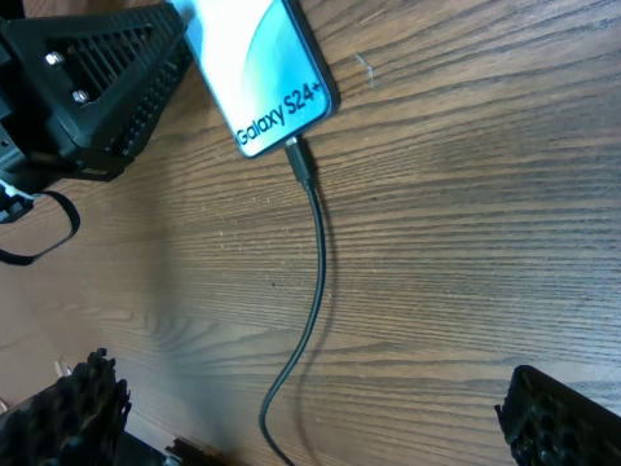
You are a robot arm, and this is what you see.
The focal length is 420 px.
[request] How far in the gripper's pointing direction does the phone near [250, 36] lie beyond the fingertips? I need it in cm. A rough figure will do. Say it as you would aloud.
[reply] Sixteen centimetres
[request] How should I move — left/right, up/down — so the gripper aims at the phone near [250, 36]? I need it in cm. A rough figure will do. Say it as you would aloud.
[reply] Left by four centimetres, up by seven centimetres
